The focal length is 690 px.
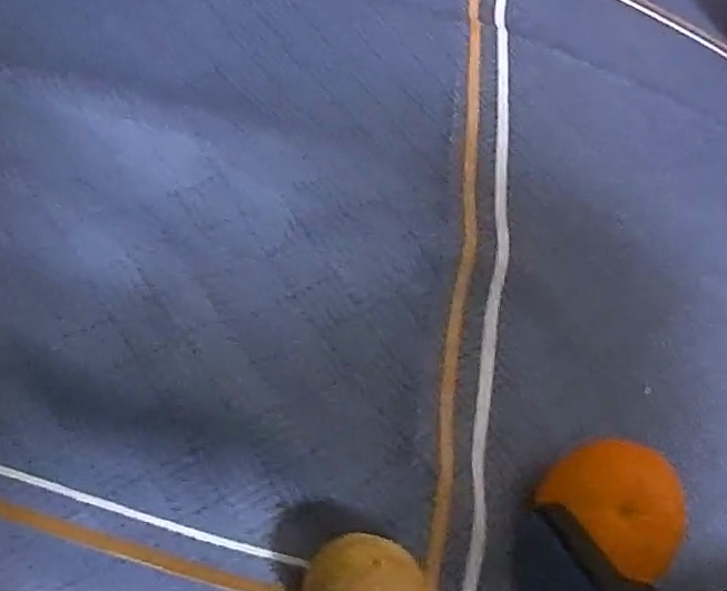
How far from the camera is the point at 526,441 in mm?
160

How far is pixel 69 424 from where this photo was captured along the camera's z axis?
0.421ft

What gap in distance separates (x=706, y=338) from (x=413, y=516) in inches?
4.35

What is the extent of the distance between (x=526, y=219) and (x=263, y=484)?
0.100 meters

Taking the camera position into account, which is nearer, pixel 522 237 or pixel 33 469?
pixel 33 469

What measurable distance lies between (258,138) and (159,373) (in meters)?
0.065

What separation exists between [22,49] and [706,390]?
0.706 feet

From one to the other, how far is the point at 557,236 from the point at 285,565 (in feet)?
0.372

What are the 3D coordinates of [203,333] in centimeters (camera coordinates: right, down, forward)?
(-3.5, 0.8, 14.5)

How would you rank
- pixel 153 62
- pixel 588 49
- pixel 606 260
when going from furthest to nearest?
pixel 588 49 > pixel 606 260 > pixel 153 62

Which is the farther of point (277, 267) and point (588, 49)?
point (588, 49)

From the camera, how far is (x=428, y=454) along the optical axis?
0.495ft

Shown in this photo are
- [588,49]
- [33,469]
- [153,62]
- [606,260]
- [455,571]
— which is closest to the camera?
[33,469]

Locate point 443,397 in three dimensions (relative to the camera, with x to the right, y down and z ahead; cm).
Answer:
(1.9, 2.4, 15.7)

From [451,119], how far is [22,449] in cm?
14.1

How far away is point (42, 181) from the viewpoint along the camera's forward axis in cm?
14.5

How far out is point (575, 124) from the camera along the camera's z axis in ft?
0.672

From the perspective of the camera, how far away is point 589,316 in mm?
179

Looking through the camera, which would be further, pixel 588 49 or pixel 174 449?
pixel 588 49

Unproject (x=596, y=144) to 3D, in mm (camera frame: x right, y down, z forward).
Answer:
(75, -47, 205)

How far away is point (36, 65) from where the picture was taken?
15.6 centimetres

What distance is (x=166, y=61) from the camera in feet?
0.552

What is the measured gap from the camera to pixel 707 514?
16.9 centimetres
